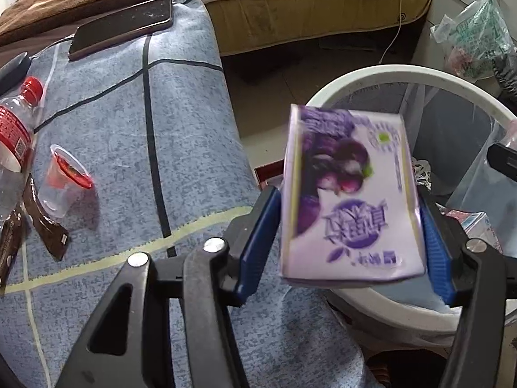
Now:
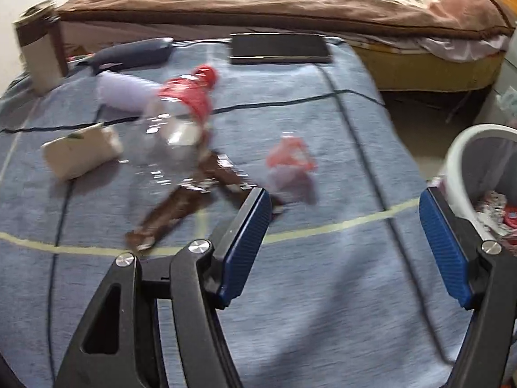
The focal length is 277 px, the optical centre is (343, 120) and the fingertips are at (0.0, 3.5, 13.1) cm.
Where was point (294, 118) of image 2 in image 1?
[99, 115]
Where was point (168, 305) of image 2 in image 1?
out of view
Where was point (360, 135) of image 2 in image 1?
[154, 122]
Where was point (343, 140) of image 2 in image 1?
[138, 133]
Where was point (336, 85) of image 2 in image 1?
[152, 57]
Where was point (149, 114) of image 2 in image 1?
out of view
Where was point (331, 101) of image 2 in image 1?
[141, 79]
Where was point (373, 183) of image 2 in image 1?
[158, 192]
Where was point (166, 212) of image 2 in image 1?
[3, 249]
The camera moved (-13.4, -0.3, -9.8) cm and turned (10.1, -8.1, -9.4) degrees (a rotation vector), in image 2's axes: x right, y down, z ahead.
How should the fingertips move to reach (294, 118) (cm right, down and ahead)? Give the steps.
Same point in image 1: (99, 115)
Lens distortion: too large to triangulate
Depth ≈ 29.9 cm
Right of the camera = (x - centre x) * depth / focal length = (294 - 343) * 29.9 / 277 = -5.3 cm
Down from the camera = (y - centre y) * depth / focal length = (118 - 120) * 29.9 / 277 = -0.2 cm
From the fingertips = (right, down, depth) - fingertips = (-5.3, -0.2, 29.9) - (0.0, 3.5, 13.1) = (-5.3, -3.7, 16.8) cm
Would closing now pinch that exact spot? no
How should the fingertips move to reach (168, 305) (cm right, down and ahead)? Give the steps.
Same point in image 1: out of view, so can't triangulate
Depth ≈ 13.1 cm
Right of the camera ≈ -12.2 cm
Down from the camera ≈ 12.9 cm
From the fingertips = (right, down, depth) - fingertips = (-12.2, 12.9, 13.1) - (0.0, 3.5, 13.1) = (-12.2, 9.4, 0.0) cm
Would closing now pinch that exact spot? no
